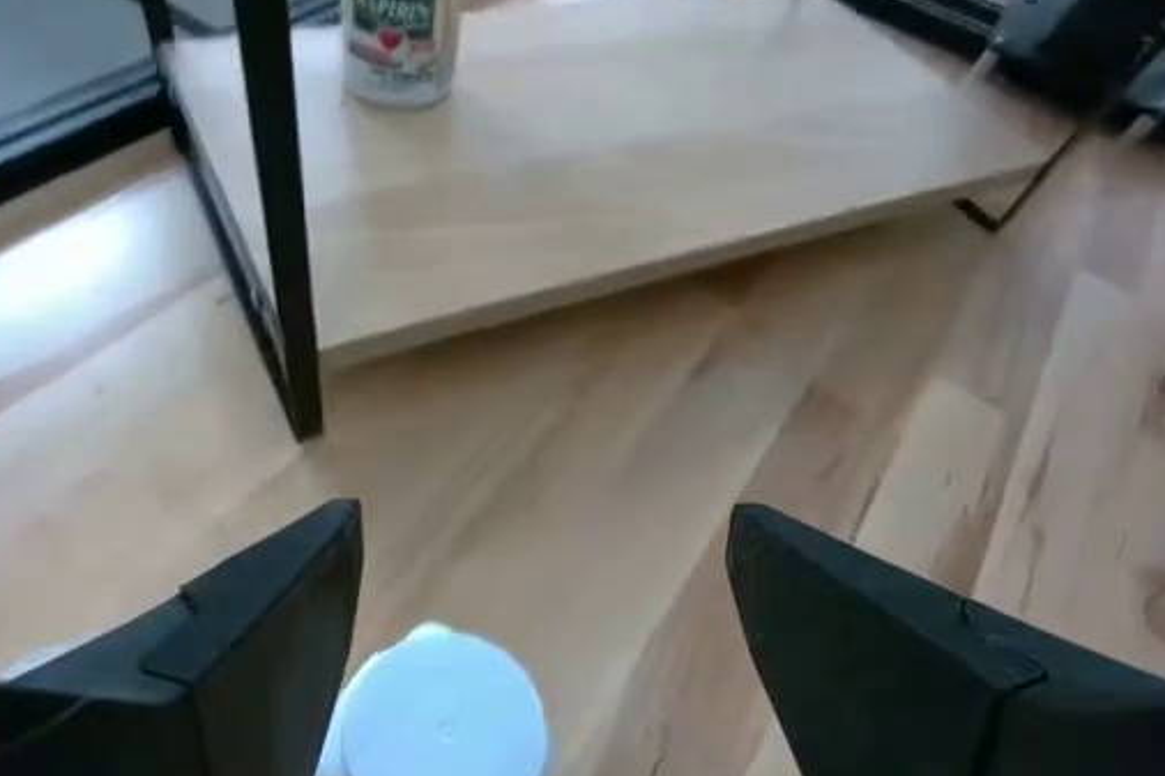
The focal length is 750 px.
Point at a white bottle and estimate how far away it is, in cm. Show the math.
Position in the image: (399, 26)
Opposite edges: (346, 48), (457, 48)
Apparent size = 457 - 346 = 111 px
Physical size ~ 4.6 cm
Distance = focal length * physical size / apparent size = 750 * 4.6 / 111 = 31.1 cm
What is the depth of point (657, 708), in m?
0.234
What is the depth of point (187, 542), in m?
0.244
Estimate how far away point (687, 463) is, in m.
0.292
